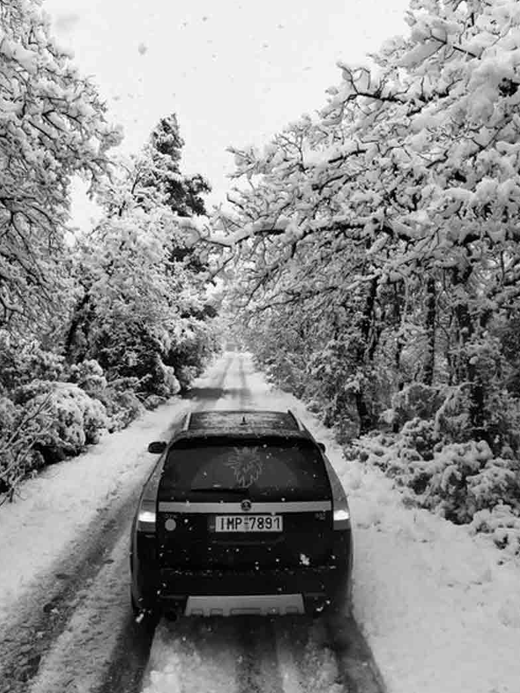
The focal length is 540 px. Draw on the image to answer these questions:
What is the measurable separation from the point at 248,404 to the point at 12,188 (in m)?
17.0

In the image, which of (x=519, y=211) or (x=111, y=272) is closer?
(x=519, y=211)

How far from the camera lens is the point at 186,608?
154 inches

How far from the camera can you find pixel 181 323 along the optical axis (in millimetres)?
23634

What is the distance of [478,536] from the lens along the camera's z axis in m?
6.11

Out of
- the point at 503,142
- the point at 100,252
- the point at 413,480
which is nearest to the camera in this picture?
the point at 503,142

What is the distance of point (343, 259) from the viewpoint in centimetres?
1102

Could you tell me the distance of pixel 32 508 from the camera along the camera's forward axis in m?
7.85

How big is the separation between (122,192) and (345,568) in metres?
16.7

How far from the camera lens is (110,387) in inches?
719

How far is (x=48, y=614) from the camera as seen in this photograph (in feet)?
15.2

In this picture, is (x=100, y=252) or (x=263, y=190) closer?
(x=263, y=190)

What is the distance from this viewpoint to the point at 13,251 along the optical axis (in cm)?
722

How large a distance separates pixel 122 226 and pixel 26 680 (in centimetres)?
1453

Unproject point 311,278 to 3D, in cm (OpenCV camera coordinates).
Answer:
(108, -142, 1126)

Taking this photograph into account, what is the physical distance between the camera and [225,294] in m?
8.01

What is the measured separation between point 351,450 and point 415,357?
257 cm

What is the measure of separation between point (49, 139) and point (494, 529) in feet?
22.1

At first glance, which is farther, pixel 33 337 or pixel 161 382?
pixel 161 382

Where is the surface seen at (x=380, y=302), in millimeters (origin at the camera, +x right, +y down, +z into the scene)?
(2886, -1070, 12878)

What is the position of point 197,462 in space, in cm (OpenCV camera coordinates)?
(-50, 92, 430)

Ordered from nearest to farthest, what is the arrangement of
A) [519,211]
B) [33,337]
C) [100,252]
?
[519,211]
[33,337]
[100,252]

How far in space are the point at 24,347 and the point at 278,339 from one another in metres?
12.9
